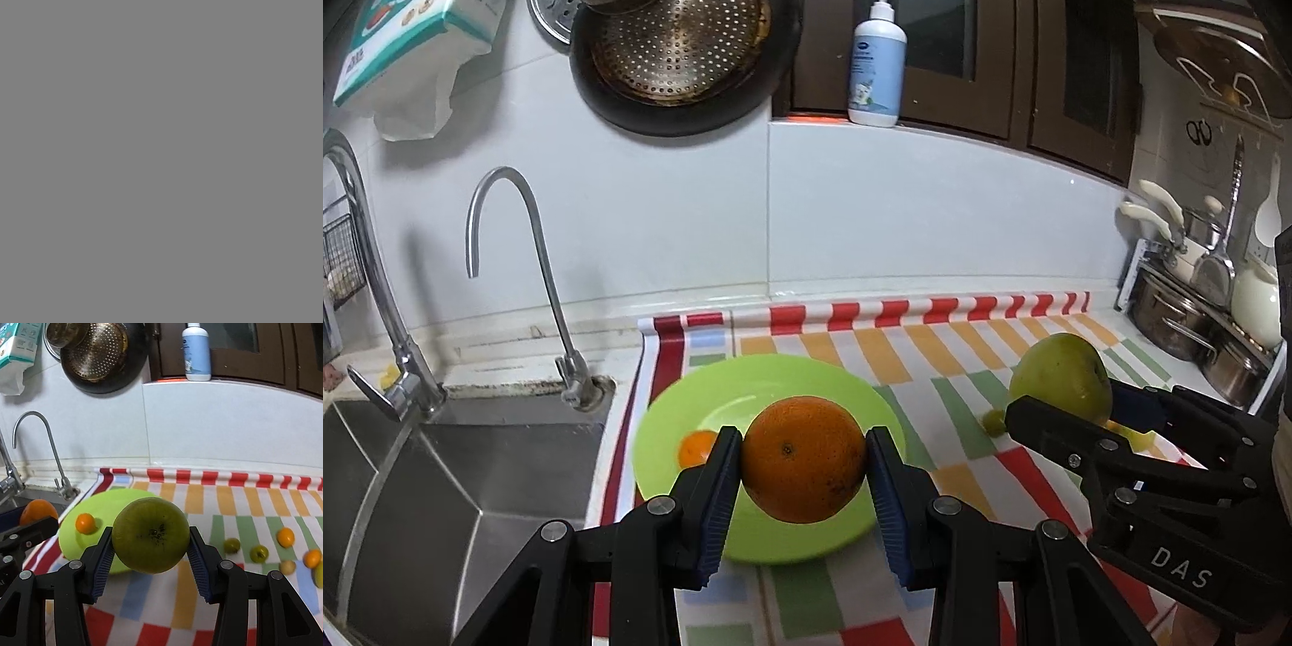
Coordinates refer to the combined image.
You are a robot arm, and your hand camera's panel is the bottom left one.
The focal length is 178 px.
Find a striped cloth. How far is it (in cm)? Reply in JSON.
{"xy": [249, 515], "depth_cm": 32.3}
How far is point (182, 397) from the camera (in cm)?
35.8
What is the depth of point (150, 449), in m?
0.45
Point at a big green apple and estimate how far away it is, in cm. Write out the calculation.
Pixel: (151, 535)
Endpoints: (111, 535), (189, 535)
Apparent size = 189 - 111 = 78 px
Physical size ≈ 4.4 cm
Depth = focal length × physical size / apparent size = 178 × 4.4 / 78 = 10.0 cm
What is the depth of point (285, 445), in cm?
34.5
